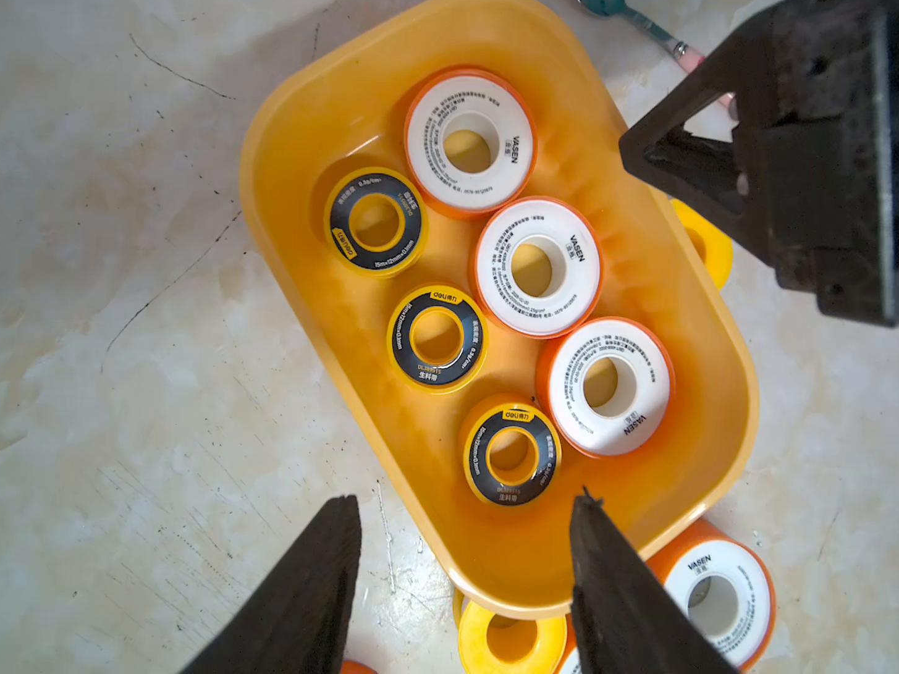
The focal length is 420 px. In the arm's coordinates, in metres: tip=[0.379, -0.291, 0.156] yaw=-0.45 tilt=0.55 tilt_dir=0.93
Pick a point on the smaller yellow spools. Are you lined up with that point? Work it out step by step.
Smaller yellow spools: pixel (438, 375)
Spot straight below the gripper: (426, 408)
Offset right in the picture ≈ 0.006 m
Offset up in the picture ≈ 0.018 m
Picture right, in the arm's axes = (cos(yaw), sin(yaw)) = (cos(-0.45), sin(-0.45)) = (0.900, -0.435)
Picture up, in the arm's axes = (-sin(yaw), cos(yaw)) = (0.435, 0.900)
Move = offset right × picture right + offset up × picture up = 0.006 × (0.900, -0.435) + 0.018 × (0.435, 0.900) = (0.013, 0.014) m
Target = tip + move = (0.379, -0.291) + (0.013, 0.014) = (0.392, -0.277) m
Distance to move = √(0.013² + 0.014²) = 0.019 m
Lined up (within 0.02 m)? 0.019 < 0.02, so yes
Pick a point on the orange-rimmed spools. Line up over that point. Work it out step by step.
Orange-rimmed spools: pixel (576, 253)
Spot straight below the gripper: (426, 408)
Offset right in the picture ≈ 0.079 m
Offset up in the picture ≈ 0.078 m
Picture right, in the arm's axes = (cos(yaw), sin(yaw)) = (cos(-0.45), sin(-0.45)) = (0.900, -0.435)
Picture up, in the arm's axes = (-sin(yaw), cos(yaw)) = (0.435, 0.900)
Move = offset right × picture right + offset up × picture up = 0.079 × (0.900, -0.435) + 0.078 × (0.435, 0.900) = (0.105, 0.036) m
Target = tip + move = (0.379, -0.291) + (0.105, 0.036) = (0.484, -0.255) m
Distance to move = √(0.105² + 0.036²) = 0.111 m
Lined up to begin with (within 0.02 m)? 0.111 ≥ 0.02, so no
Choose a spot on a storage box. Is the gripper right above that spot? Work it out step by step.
Storage box: pixel (293, 144)
Spot straight below the gripper: (426, 408)
Offset right in the picture ≈ -0.062 m
Offset up in the picture ≈ 0.120 m
Picture right, in the arm's axes = (cos(yaw), sin(yaw)) = (cos(-0.45), sin(-0.45)) = (0.900, -0.435)
Picture up, in the arm's axes = (-sin(yaw), cos(yaw)) = (0.435, 0.900)
Move = offset right × picture right + offset up × picture up = -0.062 × (0.900, -0.435) + 0.120 × (0.435, 0.900) = (-0.004, 0.135) m
Target = tip + move = (0.379, -0.291) + (-0.004, 0.135) = (0.375, -0.156) m
Distance to move = √((-0.004)² + 0.135²) = 0.135 m
Lined up (within 0.02 m)? 0.135 ≥ 0.02, so no
